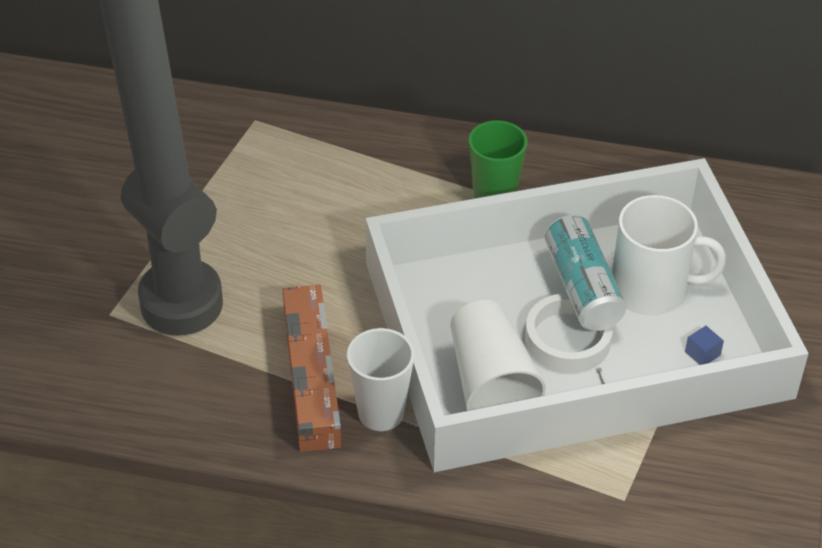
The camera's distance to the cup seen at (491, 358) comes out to 179 centimetres.
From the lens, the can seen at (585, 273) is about 187 centimetres away.
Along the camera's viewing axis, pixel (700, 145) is 243 centimetres out.
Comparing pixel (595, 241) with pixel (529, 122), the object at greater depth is pixel (529, 122).
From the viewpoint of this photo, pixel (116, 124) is 214 centimetres away.
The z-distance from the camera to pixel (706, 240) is 189 centimetres.
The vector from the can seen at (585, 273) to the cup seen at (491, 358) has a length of 16 centimetres.
